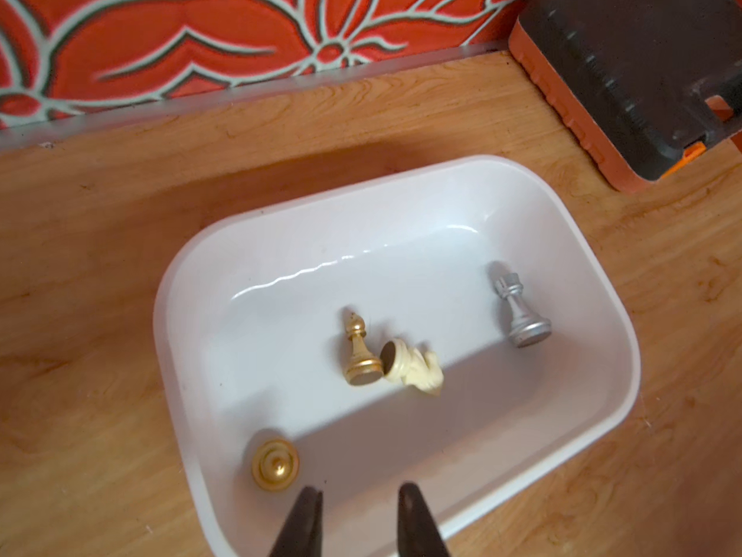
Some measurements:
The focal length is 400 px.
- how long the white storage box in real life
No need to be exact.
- 25 cm
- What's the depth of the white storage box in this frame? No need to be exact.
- 26 cm
